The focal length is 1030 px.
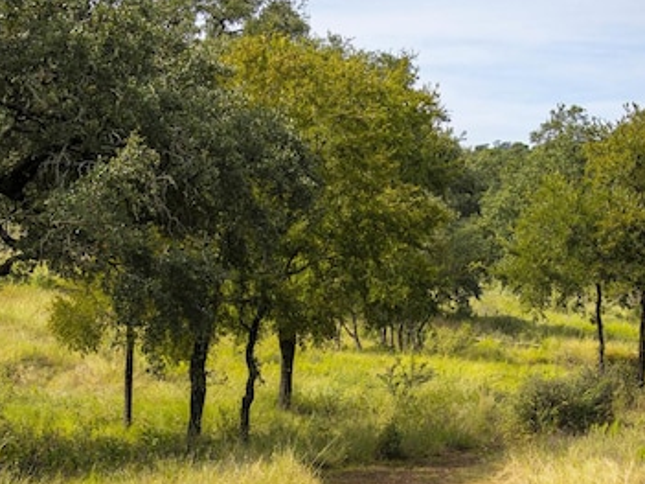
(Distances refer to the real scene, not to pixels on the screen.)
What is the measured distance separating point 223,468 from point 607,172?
14.9m

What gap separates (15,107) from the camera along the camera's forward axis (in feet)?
45.7

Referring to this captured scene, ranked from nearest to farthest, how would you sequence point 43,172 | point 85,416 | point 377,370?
1. point 43,172
2. point 85,416
3. point 377,370

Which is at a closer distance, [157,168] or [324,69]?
[157,168]

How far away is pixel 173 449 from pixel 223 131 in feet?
16.3

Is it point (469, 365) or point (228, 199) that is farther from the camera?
point (469, 365)

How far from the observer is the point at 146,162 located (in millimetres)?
12882

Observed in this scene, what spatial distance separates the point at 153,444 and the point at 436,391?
917 cm

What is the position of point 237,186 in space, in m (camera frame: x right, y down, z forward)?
(-1.24, -0.81, 15.02)

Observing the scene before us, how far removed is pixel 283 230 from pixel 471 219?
3906 centimetres

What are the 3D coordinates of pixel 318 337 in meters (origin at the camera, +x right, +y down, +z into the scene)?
(-0.07, 1.83, 19.67)

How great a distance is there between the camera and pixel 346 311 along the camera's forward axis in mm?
19894

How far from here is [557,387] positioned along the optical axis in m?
20.0

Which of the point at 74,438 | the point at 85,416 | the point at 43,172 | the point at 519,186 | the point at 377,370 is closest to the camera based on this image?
the point at 43,172

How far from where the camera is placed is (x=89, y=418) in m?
19.7

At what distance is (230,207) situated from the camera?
15.2m

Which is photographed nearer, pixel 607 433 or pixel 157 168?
pixel 157 168

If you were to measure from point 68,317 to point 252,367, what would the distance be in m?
3.87

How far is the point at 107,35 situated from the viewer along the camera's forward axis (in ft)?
46.0

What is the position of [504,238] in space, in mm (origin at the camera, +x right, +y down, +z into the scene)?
(8426, -165, 47795)

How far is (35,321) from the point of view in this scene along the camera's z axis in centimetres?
2993

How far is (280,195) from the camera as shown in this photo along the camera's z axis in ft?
54.2

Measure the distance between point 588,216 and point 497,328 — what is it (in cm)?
2036
